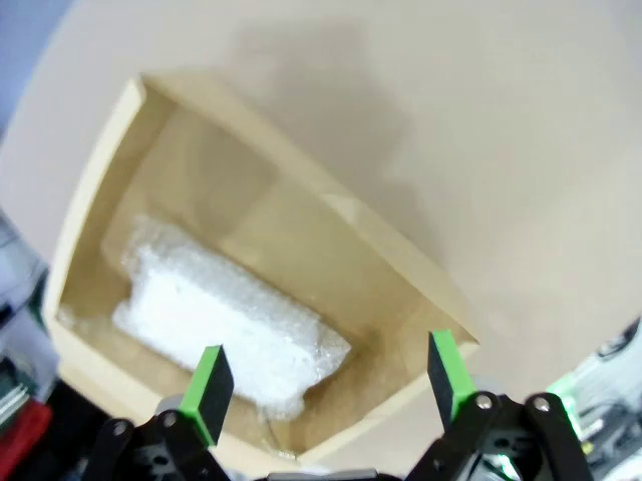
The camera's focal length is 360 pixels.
The cardboard box near (301, 220) and the surface at (300, 355) are 0.097 m apart.
distance from the surface at (18, 224) to the surface at (35, 169) is roughly 0.073 m
The Euclidean distance from the surface at (301, 445) to the surface at (482, 304) measures 0.194 m.
From the surface at (235, 99) to the surface at (577, 441) it is 0.249 m.
